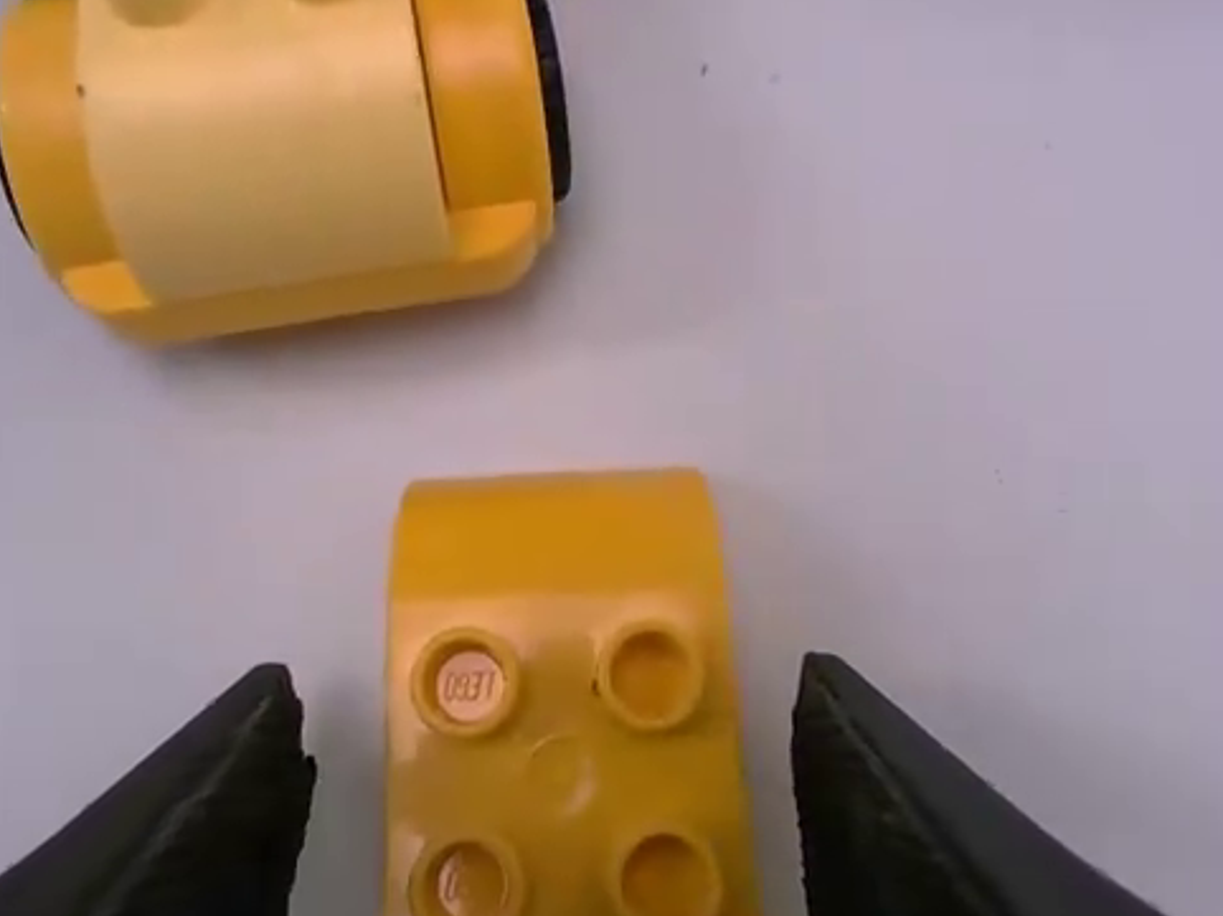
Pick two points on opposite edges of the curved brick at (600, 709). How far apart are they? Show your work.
Actual size ≈ 3.1 cm
Edges: (386, 709), (737, 709)
Apparent size = 737 - 386 = 351 px
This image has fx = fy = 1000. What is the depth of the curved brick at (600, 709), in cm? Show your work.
Distance from the camera = focal length * actual size / apparent size = 1000 * 3.1 / 351 = 8.8 cm
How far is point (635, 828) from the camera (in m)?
0.08
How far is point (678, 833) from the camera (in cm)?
8.1
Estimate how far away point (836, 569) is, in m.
0.11
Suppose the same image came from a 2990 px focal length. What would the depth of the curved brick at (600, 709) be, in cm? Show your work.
Distance from the camera = focal length * actual size / apparent size = 2990 * 3.1 / 351 = 26.4 cm
